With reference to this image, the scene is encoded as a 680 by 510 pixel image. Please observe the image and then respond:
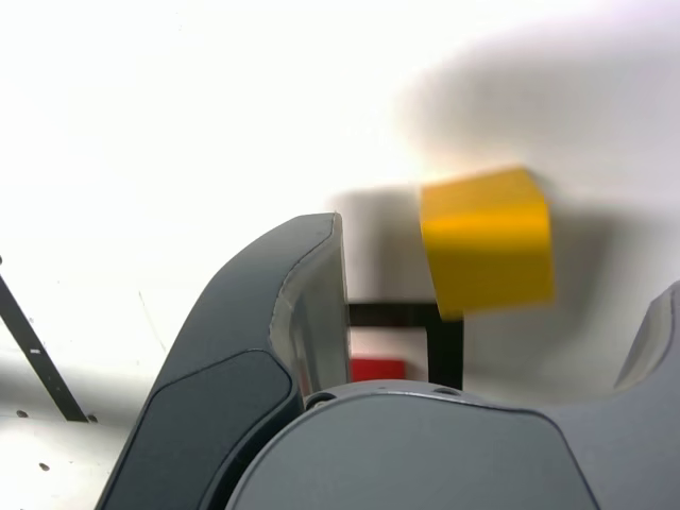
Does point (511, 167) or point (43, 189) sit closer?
point (511, 167)

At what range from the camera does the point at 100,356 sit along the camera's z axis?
26.7 centimetres

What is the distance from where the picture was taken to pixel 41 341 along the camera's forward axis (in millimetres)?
271

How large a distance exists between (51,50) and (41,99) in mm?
24

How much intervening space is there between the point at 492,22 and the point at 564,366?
16.1cm

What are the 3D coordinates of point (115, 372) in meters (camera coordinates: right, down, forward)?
(-0.146, 0.077, 0.272)

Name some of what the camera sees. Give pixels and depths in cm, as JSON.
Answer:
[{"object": "yellow cube", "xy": [487, 240], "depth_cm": 13.8}, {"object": "red cube", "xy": [377, 368], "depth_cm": 22.8}]

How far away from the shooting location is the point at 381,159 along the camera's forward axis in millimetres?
173

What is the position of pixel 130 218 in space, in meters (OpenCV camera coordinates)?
(-0.105, -0.019, 0.211)

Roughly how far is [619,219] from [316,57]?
13.7 cm

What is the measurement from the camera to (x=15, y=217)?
224mm

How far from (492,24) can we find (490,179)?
0.054 metres

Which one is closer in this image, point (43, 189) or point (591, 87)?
point (591, 87)

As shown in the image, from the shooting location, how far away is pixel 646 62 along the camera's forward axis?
0.140 meters

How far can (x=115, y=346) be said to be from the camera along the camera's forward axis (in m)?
0.260

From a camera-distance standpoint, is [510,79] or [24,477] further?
[24,477]

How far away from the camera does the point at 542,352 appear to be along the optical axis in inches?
8.03

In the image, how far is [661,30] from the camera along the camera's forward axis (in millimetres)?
136
